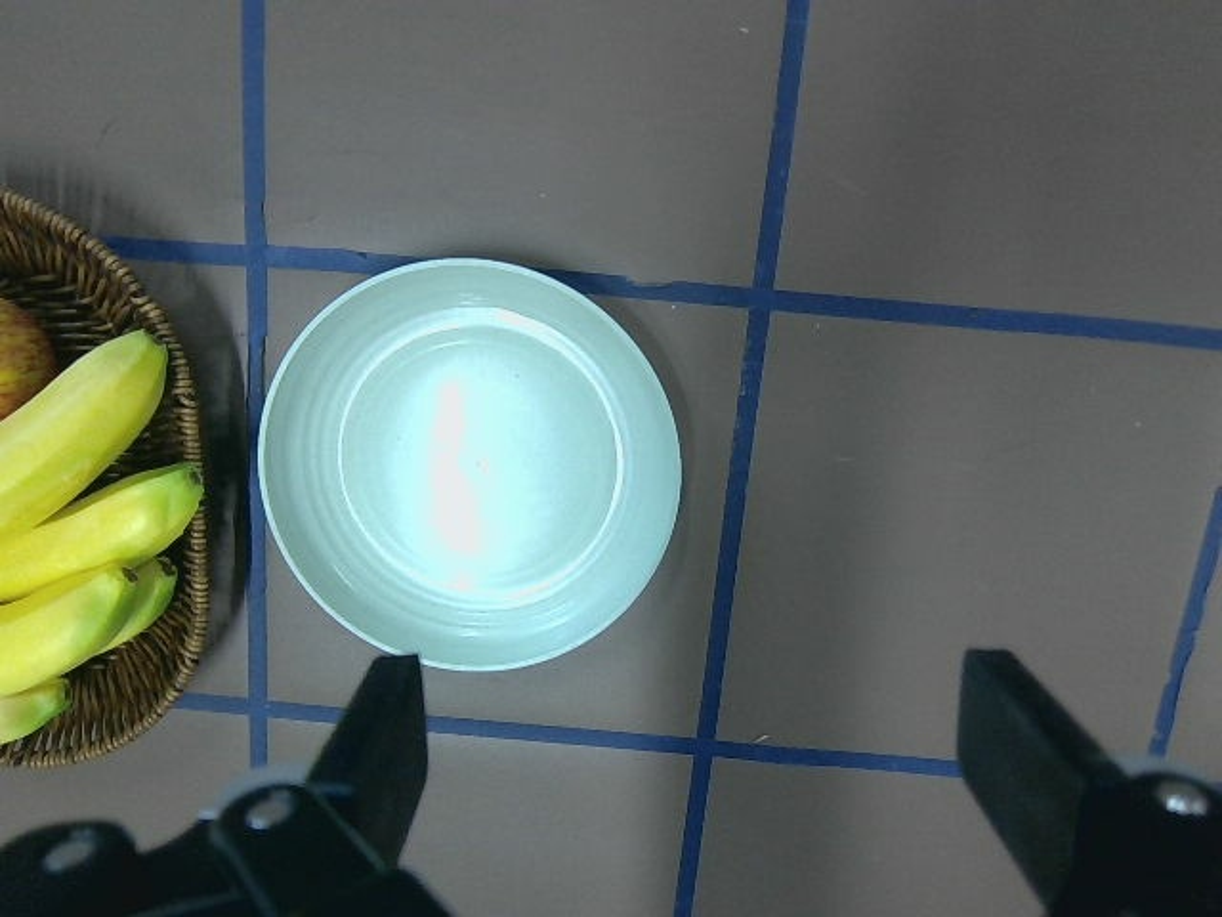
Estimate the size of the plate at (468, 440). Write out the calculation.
True size ≈ 19.5 cm
Opposite edges: (258, 464), (678, 464)
Size in the image = 678 - 258 = 420 px
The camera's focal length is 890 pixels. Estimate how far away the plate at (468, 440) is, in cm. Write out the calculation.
Depth = focal length × true size / size in the image = 890 × 19.5 / 420 = 41.3 cm
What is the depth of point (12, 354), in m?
0.376
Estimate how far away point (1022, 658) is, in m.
0.462
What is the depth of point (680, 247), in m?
0.415
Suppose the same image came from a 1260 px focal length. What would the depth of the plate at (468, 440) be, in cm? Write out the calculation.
Depth = focal length × true size / size in the image = 1260 × 19.5 / 420 = 58.5 cm
